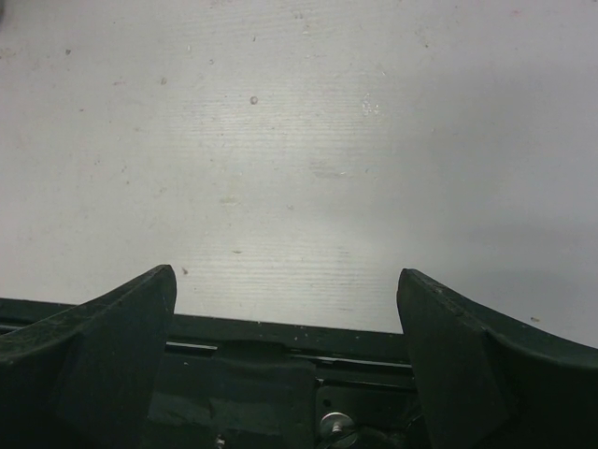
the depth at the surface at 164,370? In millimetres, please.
approx. 356 millimetres
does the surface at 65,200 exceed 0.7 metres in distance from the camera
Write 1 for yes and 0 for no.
0
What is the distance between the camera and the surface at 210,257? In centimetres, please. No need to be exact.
approx. 33 centimetres
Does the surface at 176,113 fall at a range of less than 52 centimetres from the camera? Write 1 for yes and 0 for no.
1
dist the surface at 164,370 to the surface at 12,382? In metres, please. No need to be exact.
approx. 0.32 metres
